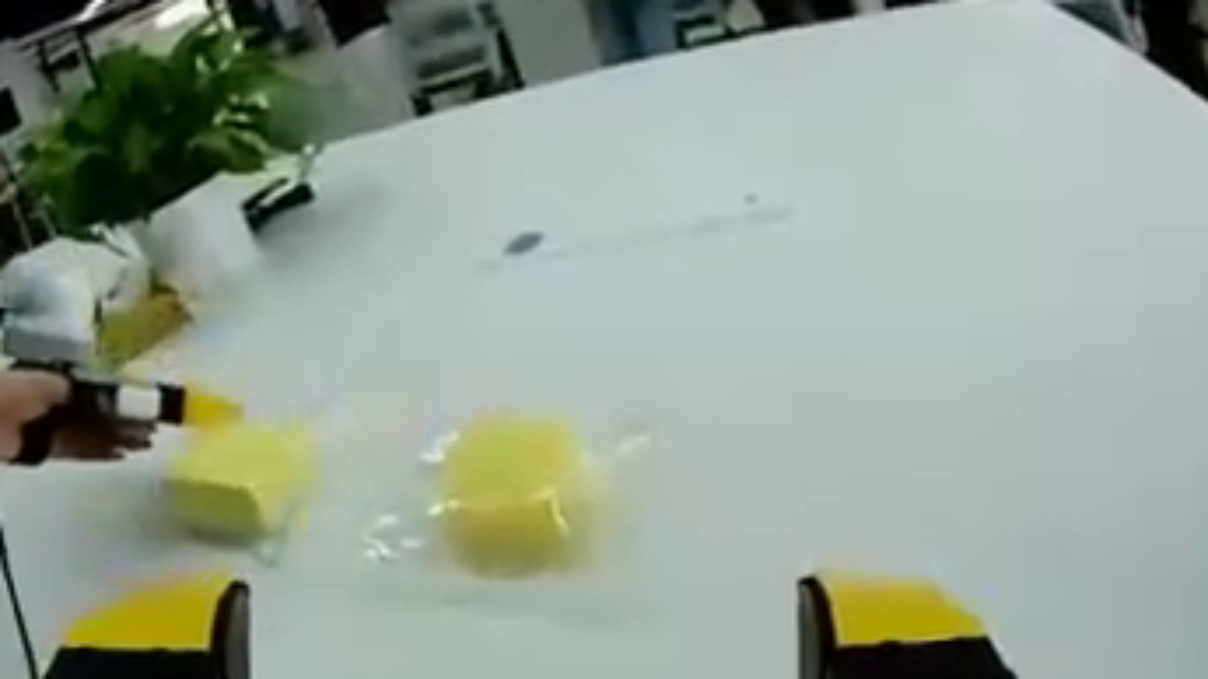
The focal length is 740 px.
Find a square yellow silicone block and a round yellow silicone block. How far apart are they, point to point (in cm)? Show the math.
Square yellow silicone block: at (243, 477), depth ≈ 42.0 cm
Round yellow silicone block: at (523, 495), depth ≈ 34.4 cm
Gap across the image ≈ 17.4 cm
Depth gap = 42.0 − 34.4 = 7.6 cm
Distance = √(gap across the image² + depth gap²) = √(17.4² + 7.6²) = 19.0 cm
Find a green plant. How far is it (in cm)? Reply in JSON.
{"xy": [162, 120], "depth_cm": 78.2}
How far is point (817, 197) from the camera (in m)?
0.580
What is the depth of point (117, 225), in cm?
82.4
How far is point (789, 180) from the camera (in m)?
0.622
